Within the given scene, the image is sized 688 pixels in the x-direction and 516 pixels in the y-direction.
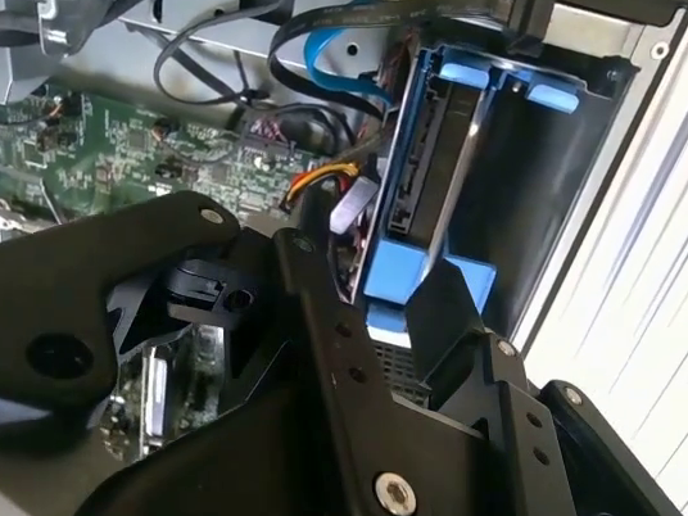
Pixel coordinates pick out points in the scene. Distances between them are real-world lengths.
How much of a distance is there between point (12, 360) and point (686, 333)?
441mm

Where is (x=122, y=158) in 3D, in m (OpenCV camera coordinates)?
(-0.152, -0.068, 0.353)

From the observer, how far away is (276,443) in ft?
0.232

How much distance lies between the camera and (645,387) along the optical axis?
0.405 m

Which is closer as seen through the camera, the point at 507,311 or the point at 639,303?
the point at 507,311

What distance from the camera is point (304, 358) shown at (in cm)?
8.3

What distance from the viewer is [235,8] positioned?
0.739ft

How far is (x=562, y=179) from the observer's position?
0.682 ft

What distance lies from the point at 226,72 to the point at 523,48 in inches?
8.97

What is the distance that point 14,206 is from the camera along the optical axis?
0.381m

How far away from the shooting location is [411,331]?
151 mm

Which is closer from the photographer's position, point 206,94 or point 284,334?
point 284,334

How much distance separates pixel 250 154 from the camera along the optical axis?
337mm

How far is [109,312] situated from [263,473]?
36 millimetres

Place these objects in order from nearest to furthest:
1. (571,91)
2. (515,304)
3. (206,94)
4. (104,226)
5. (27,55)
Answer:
(104,226), (571,91), (515,304), (27,55), (206,94)

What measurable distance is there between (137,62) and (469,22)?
0.257 metres

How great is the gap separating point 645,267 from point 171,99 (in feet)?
1.159

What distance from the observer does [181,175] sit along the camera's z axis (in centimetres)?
35.1

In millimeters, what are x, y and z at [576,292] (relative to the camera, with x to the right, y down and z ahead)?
(177, 26, 378)

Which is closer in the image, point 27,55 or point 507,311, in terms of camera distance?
point 507,311

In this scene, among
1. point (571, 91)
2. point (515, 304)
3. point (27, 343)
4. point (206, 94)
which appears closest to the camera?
point (27, 343)

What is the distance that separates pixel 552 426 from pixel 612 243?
0.309 metres

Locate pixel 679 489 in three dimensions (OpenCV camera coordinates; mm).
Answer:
(308, 213, 448)
